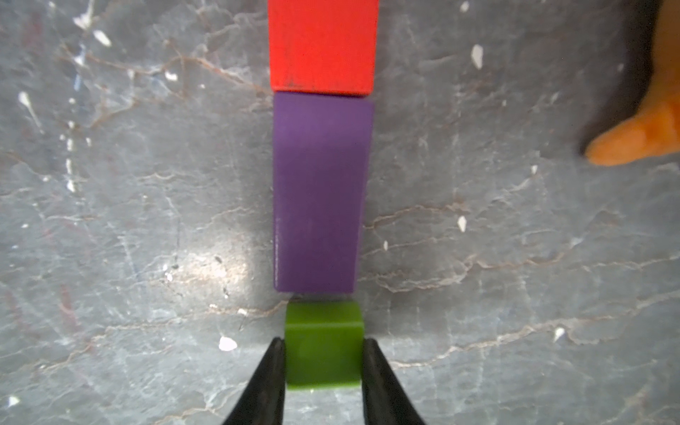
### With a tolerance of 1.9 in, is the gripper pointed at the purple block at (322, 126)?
nope

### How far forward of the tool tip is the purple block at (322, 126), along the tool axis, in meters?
0.010

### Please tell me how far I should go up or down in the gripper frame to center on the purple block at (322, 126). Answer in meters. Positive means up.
0.078

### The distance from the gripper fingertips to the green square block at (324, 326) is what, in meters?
0.013

